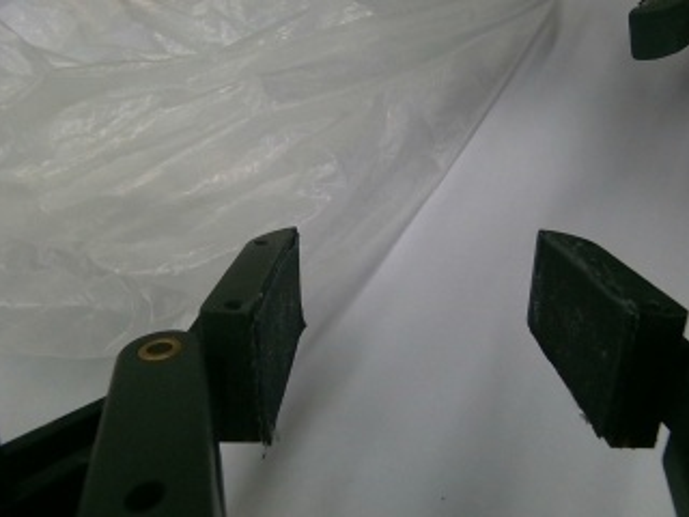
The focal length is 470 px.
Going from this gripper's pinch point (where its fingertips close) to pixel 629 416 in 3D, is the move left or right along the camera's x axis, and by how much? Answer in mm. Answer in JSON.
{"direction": "right", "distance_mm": 30}

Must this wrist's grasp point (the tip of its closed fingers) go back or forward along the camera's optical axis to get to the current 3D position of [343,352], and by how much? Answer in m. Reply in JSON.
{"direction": "forward", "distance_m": 0.035}

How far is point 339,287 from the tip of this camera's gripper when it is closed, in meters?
0.047

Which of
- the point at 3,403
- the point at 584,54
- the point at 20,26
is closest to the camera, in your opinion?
the point at 3,403

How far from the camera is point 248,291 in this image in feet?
0.258

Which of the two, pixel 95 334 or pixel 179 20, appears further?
pixel 179 20

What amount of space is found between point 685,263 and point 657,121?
0.245 ft

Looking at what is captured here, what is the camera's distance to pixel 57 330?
0.444 feet

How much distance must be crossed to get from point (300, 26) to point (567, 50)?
0.129m

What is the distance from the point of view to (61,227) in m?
0.147

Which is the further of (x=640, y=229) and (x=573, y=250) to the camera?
(x=640, y=229)

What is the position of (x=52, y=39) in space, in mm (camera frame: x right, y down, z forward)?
(-106, -79, 175)

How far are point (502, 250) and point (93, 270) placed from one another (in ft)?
0.445

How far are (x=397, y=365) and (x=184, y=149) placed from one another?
0.103 meters

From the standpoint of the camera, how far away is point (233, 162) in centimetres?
16.6

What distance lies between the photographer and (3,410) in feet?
0.412

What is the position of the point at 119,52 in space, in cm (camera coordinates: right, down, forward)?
(-8.4, -7.7, 17.8)

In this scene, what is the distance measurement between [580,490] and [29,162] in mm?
201

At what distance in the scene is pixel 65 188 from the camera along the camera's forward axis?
6.00 inches

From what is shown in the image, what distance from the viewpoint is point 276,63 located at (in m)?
0.188

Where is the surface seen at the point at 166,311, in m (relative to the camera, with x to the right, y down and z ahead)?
(-0.052, 0.016, 0.142)

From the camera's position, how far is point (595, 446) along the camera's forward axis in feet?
0.474

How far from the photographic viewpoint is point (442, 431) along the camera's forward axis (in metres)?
0.140

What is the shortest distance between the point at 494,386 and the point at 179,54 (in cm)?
16.7

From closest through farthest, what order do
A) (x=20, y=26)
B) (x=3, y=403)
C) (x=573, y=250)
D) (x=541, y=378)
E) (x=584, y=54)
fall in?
(x=573, y=250), (x=3, y=403), (x=541, y=378), (x=20, y=26), (x=584, y=54)

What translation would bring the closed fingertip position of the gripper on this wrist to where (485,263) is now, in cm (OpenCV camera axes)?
(3.5, 0.0, 5.5)
